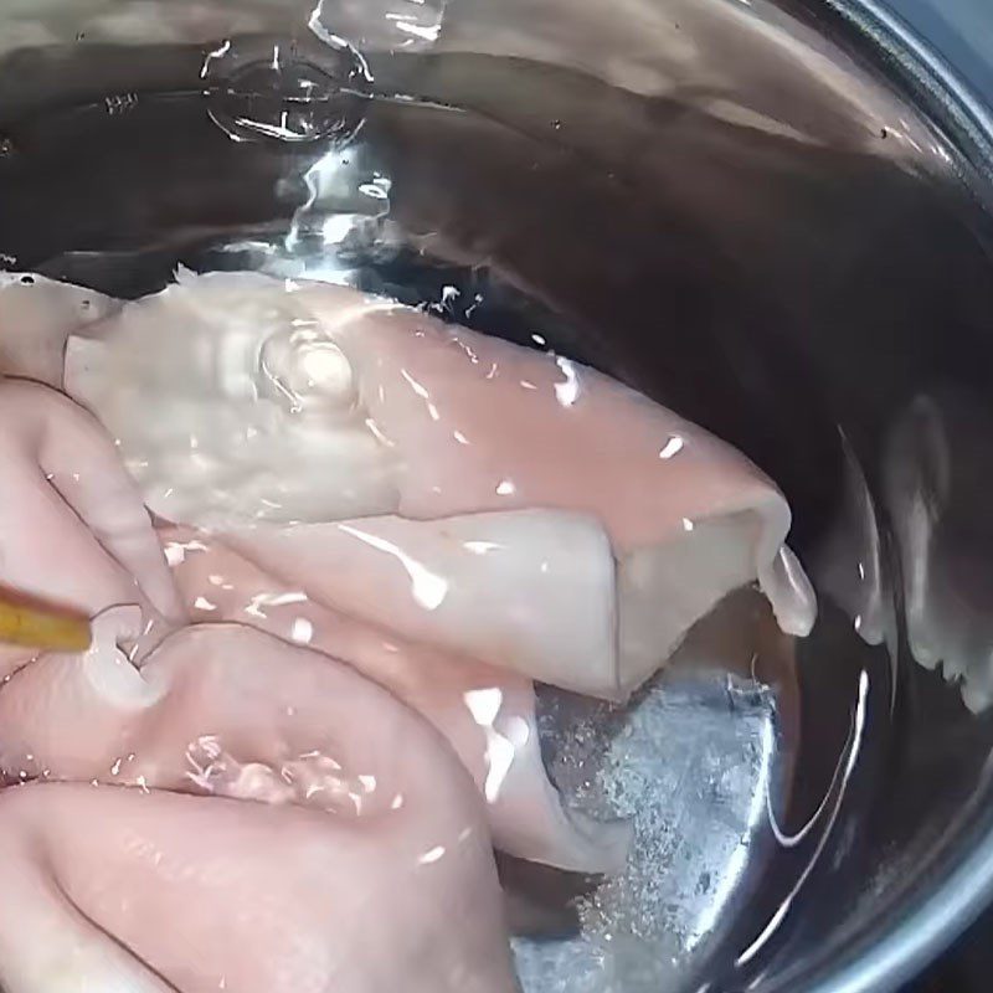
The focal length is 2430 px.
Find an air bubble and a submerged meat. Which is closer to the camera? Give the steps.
Air bubble: pixel (287, 91), depth ~ 41.9 cm
Submerged meat: pixel (432, 447), depth ~ 37.0 cm
Depths: 37.0 < 41.9
Closer to the camera: submerged meat
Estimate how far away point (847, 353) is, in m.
0.389
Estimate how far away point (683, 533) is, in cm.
36.6
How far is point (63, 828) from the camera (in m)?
0.319
